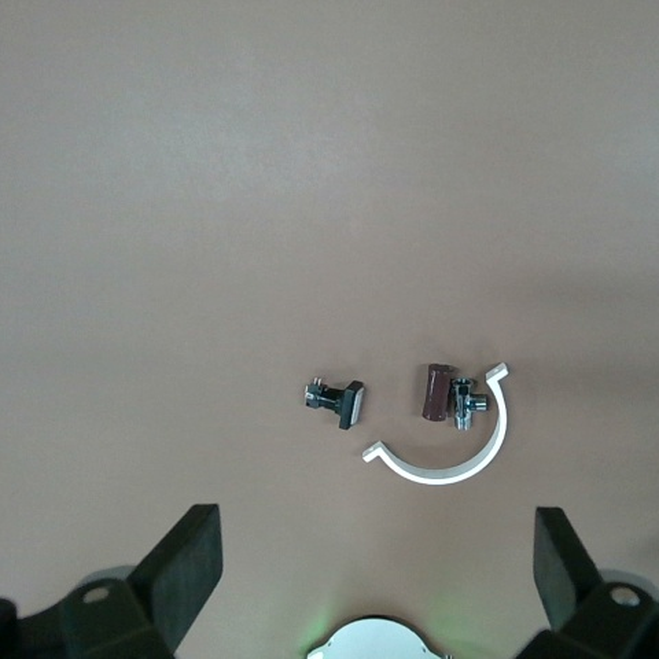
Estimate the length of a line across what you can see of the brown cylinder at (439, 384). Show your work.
Actual size ≈ 6.6 cm
Endpoints: (435, 421), (442, 364)
Size in the image = √((442 − 435)² + (421 − 364)²) = 57 px
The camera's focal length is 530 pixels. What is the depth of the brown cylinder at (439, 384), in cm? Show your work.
Depth = focal length × actual size / size in the image = 530 × 6.6 / 57 = 61.4 cm
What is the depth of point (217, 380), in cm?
62.9
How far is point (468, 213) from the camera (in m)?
0.578
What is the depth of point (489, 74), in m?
0.545
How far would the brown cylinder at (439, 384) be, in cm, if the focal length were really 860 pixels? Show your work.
Depth = focal length × actual size / size in the image = 860 × 6.6 / 57 = 99.6 cm
